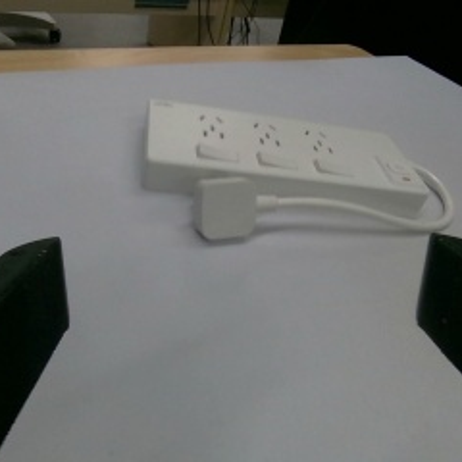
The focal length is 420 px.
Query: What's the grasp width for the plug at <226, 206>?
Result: The plug at <226, 206>: about 3.8 centimeters.
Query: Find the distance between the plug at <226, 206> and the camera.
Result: About 24.9 centimeters.
